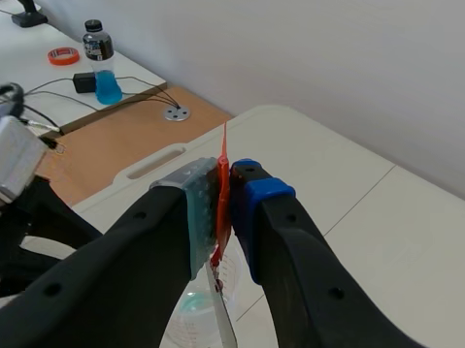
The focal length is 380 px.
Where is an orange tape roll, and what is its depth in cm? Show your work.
Location: (63, 55)
Edge pixels: (48, 58), (78, 54)
Apparent span = √((78 − 48)² + (58 − 54)²) = 30 px
True span ≈ 9.7 cm
Depth = focal length × true span / apparent span = 380 × 9.7 / 30 = 122.9 cm
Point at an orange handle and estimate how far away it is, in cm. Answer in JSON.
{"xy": [223, 189], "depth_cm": 12.4}
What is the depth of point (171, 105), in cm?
111.1
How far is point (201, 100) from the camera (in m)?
1.140
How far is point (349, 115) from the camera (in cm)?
79.7
